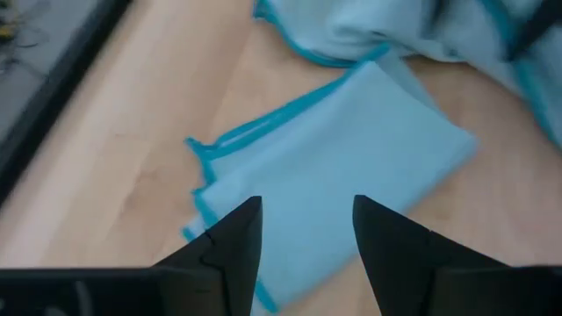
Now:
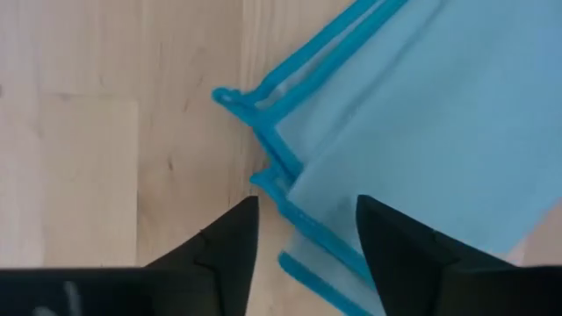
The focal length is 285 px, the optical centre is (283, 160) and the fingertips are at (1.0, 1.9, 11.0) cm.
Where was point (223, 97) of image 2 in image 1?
[191, 144]
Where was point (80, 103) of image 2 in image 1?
[123, 138]
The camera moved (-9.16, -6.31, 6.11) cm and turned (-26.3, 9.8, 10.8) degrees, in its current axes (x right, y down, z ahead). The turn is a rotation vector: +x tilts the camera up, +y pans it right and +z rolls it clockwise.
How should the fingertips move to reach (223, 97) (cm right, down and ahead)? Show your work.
Match in image 1: (191, 144)
Lens distortion: small
With the camera's turn undone = (191, 144) rotated by (26.3, -9.8, -10.8) degrees = (100, 20)
Parallax in x = 100 - 223 = -123 px
Pixels from centre = 100 - 283 = -183 px
Depth = (focal length * move right - pixels from centre * move ahead) / parallax = (285 * (-9.16) - (-183) * 6.11) / (-123) = (-2610.6 - (-1118.13)) / (-123) = -1492.47 / (-123) = 12.1 cm
Right of the camera = (x - centre x) * depth / focal length = (223 - 283) * 12.1 / 285 = -2.5 cm
Down from the camera = (y - centre y) * depth / focal length = (97 - 160) * 12.1 / 285 = -2.7 cm
Offset = (right, down, depth) - fingertips = (-2.5, -2.7, 12.1) - (1.0, 1.9, 11.0) = (-3.5, -4.6, 1.1) cm
Between the fingers? no
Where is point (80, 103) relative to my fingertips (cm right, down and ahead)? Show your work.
Match in image 1: (123, 138)
Lens distortion: small
With the camera's turn undone = (123, 138) rotated by (26.3, -9.8, -10.8) degrees = (5, 26)
Parallax in y = 26 - 103 = -77 px
Pixels from centre = 26 - 160 = -134 px
Depth = (focal length * move down - pixels from centre * move ahead) / parallax = (285 * (-6.31) - (-134) * 6.11) / (-77) = (-1798.35 - (-818.74)) / (-77) = -979.61 / (-77) = 12.7 cm
Right of the camera ~ -9.2 cm
Down from the camera ~ -2.6 cm
Offset = (right, down, depth) - fingertips = (-9.2, -2.6, 12.7) - (1.0, 1.9, 11.0) = (-10.2, -4.5, 1.7) cm
Between the fingers? no
